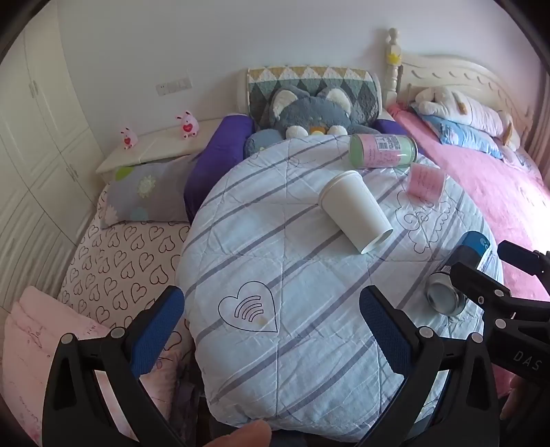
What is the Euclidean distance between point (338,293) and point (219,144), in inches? Around 28.8 in.
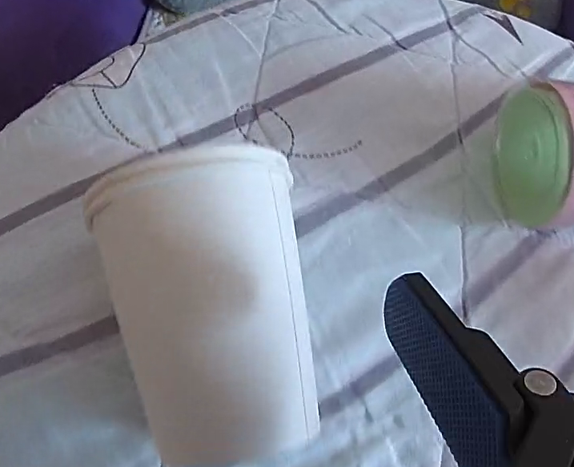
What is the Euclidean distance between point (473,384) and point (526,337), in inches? Around 5.8 in.
